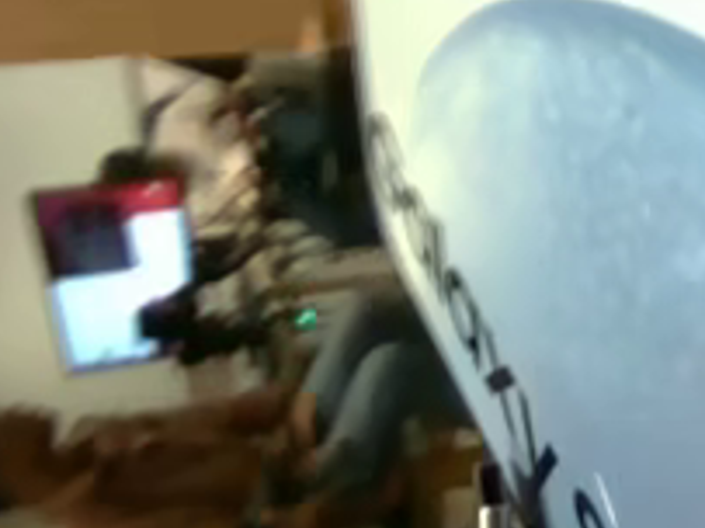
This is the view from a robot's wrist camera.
Is pixel <262, 189> more than 9 feet from where the picture was taken? Reply YES or NO.
YES
Pixel <415, 488>: less than 4 feet from camera? Reply YES or NO.
NO
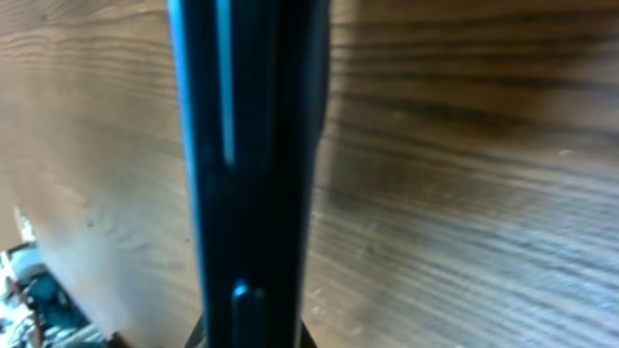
Is pixel <387, 98> more than 0.64 feet from where the picture was taken? Reply YES or NO.
NO
Pixel <319, 311>: less than 0.2 feet from camera? Reply YES or NO.
NO
